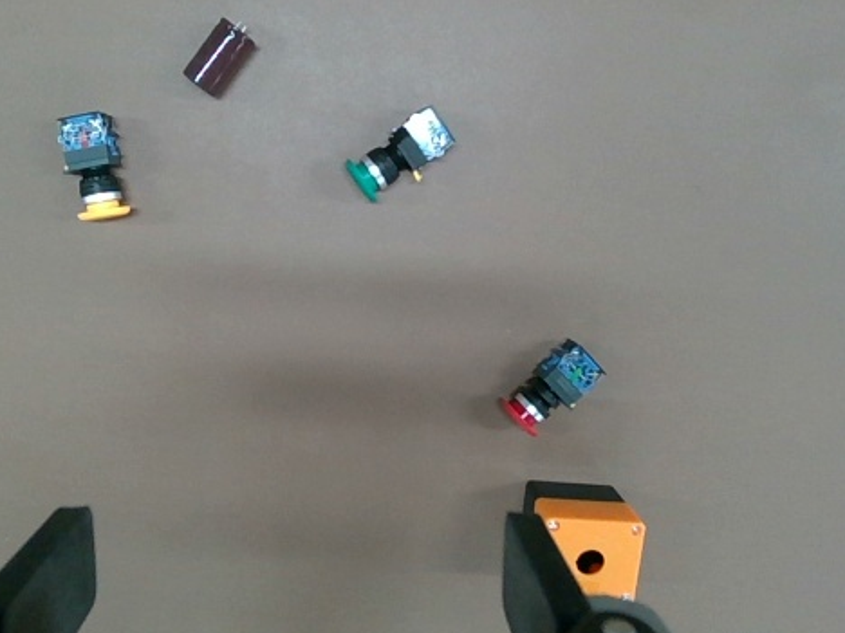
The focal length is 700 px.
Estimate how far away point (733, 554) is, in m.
0.60
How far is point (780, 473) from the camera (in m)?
0.59
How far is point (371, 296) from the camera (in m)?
0.56
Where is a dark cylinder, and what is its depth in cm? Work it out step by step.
Pixel: (228, 45)
Edges: (199, 85), (243, 27)
Apparent span = √((243 - 199)² + (85 - 27)²) = 73 px
Actual span ≈ 5.2 cm
Distance from the camera = focal length × actual span / apparent span = 700 × 5.2 / 73 = 49.9 cm
